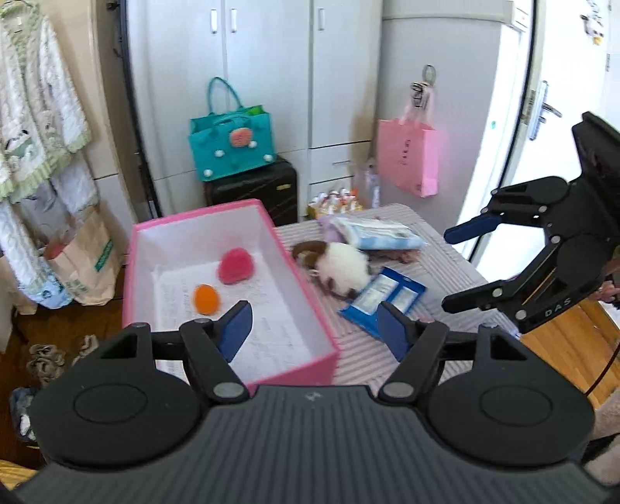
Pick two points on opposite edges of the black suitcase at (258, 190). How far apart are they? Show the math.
True size ≈ 36.4 cm
Opposite edges: (204, 190), (297, 190)
Apparent size = 297 - 204 = 93 px
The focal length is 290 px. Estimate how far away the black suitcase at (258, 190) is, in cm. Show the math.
Distance = focal length × true size / apparent size = 290 × 36.4 / 93 = 113.5 cm
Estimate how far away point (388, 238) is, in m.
0.46
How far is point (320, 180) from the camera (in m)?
1.44
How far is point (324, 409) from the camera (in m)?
0.05
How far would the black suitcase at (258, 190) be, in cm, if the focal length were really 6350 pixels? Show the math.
Distance = focal length × true size / apparent size = 6350 × 36.4 / 93 = 2485.4 cm
